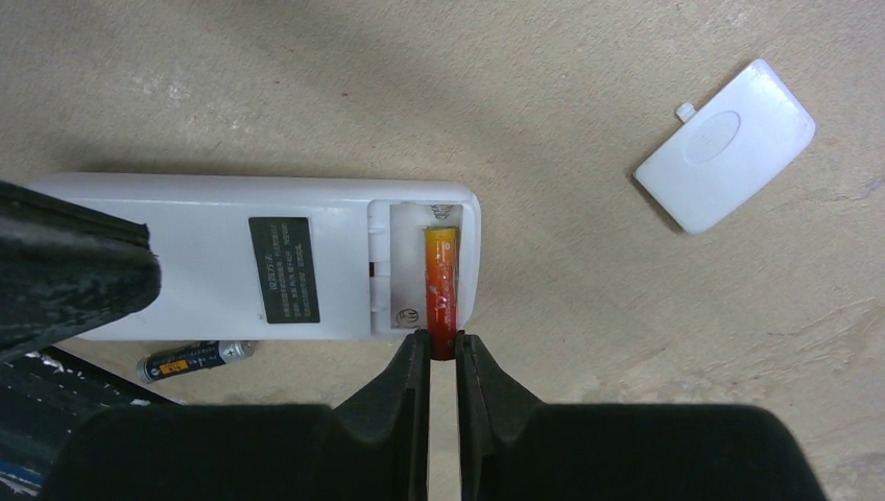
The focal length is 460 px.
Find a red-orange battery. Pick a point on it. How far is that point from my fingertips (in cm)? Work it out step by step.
Where the fingertips would meet: pixel (445, 337), depth ≈ 14.8 cm
Red-orange battery: pixel (440, 237), depth ≈ 13.5 cm
Forward = object depth - fingertip depth = 13.5 - 14.8 = -1.3 cm
Right of the fingertips ≈ -0.1 cm
Down from the fingertips ≈ -3.2 cm
Distance = √(forward² + right² + down²) = √((-1.3)² + (-0.1)² + (-3.2)²) = 3.5 cm
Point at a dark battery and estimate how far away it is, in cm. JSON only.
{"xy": [210, 354], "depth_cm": 16.2}
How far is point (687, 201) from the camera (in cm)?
14.9
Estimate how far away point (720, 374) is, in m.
0.188
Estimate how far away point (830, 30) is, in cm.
13.4
